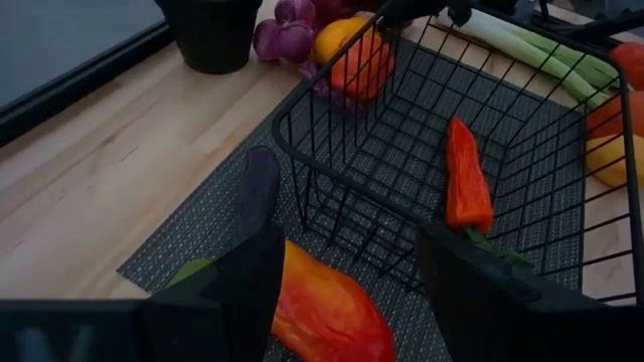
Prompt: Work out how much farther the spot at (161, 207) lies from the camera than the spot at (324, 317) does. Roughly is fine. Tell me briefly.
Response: By about 3 in.

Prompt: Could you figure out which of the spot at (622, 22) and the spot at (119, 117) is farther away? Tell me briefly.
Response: The spot at (622, 22) is the farther one.

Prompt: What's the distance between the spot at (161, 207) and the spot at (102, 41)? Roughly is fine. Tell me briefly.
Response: That's roughly 9 in.

